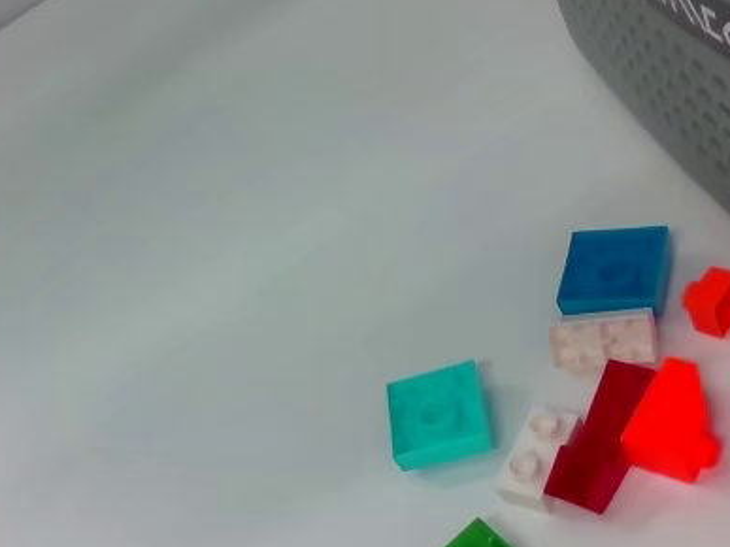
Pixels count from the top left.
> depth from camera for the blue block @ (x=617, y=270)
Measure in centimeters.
It's about 37.9 cm away.
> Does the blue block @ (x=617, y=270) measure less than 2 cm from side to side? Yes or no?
No.
